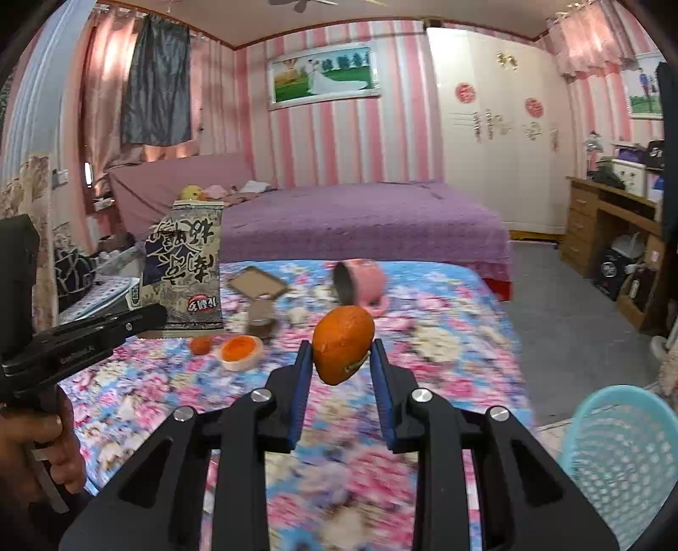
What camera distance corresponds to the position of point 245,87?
2.486 metres

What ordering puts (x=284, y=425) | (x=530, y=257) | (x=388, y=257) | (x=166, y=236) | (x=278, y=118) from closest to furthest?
(x=284, y=425), (x=166, y=236), (x=388, y=257), (x=530, y=257), (x=278, y=118)

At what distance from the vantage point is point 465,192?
2.102 meters

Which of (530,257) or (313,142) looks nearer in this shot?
(530,257)

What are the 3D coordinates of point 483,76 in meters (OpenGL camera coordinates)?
(1.328, 1.866, -1.585)

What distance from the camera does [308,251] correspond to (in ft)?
3.664

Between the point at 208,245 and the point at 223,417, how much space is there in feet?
0.550

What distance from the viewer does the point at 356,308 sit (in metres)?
0.128

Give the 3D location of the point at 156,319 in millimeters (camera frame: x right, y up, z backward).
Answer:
(-144, -32, -167)

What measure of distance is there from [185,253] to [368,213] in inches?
39.12

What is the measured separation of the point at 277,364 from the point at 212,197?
2195 mm

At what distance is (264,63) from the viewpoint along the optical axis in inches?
91.18

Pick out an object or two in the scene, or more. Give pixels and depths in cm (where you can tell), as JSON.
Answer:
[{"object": "brown tape roll", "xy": [262, 322], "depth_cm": 35.2}, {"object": "pink mug", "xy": [359, 284], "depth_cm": 37.9}, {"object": "light blue mesh basket", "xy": [623, 457]}]

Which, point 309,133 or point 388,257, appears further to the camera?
point 309,133

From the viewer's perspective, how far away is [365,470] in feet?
0.577

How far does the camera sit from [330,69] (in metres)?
2.278

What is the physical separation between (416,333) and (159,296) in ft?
0.971

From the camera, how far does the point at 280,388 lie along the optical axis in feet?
0.275
